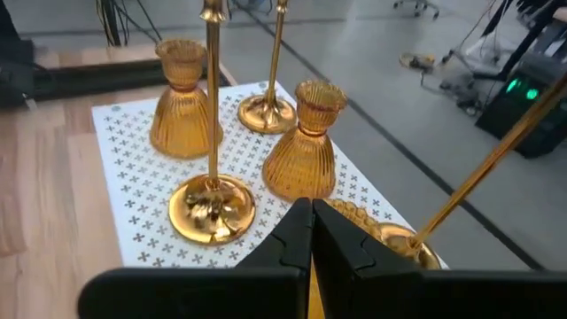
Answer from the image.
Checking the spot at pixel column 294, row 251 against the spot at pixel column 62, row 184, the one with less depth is the spot at pixel column 294, row 251.
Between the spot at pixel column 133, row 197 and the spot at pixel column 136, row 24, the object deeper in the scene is the spot at pixel column 136, row 24.
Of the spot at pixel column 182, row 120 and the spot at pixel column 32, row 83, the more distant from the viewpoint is the spot at pixel column 32, row 83.
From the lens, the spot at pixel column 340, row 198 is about 26 cm away.
